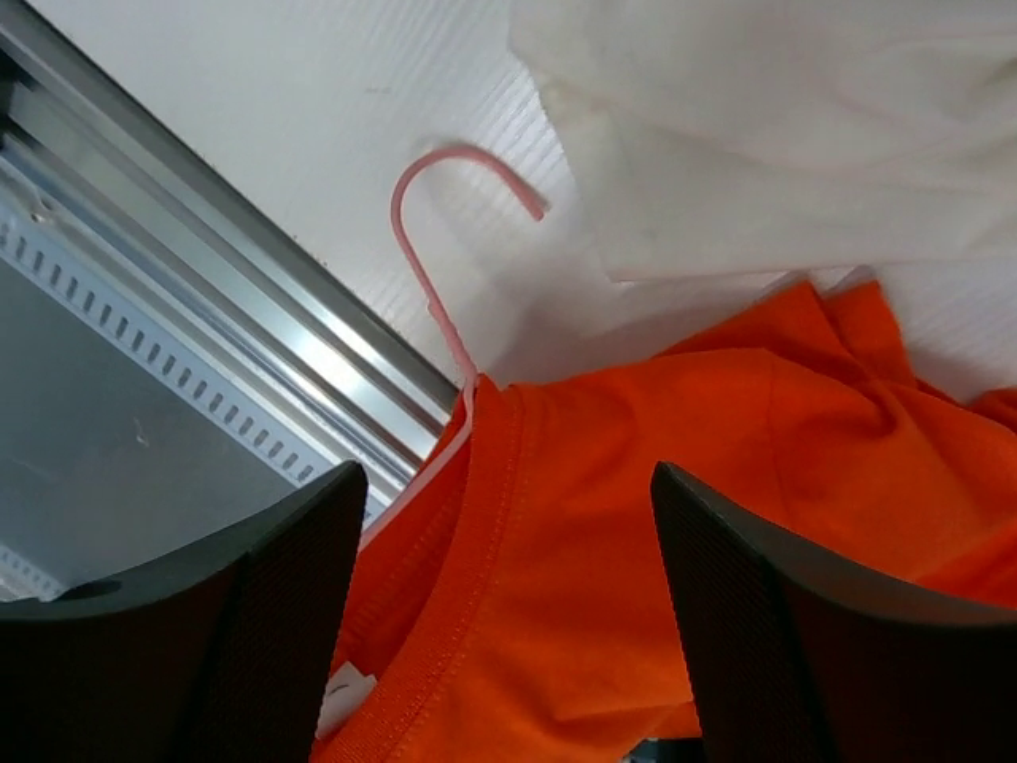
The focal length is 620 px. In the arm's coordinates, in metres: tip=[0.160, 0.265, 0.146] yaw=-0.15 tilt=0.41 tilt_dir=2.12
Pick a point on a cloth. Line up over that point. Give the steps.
Cloth: pixel (510, 620)
Going straight down, the gripper lands at: (599, 260)
Offset right in the picture ≈ -0.013 m
Offset up in the picture ≈ -0.115 m
Picture right, in the arm's axes = (cos(yaw), sin(yaw)) = (cos(-0.15), sin(-0.15)) = (0.989, -0.149)
Picture up, in the arm's axes = (-sin(yaw), cos(yaw)) = (0.149, 0.989)
Move = offset right · picture right + offset up · picture up = -0.013 · (0.989, -0.149) + (-0.115) · (0.149, 0.989) = (-0.030, -0.112) m
Goal = tip + move = (0.160, 0.265) + (-0.030, -0.112) = (0.130, 0.153) m
Distance to move = √((-0.030)² + (-0.112)²) = 0.116 m
Lined up already (within 0.02 m)? 0.116 ≥ 0.02, so no
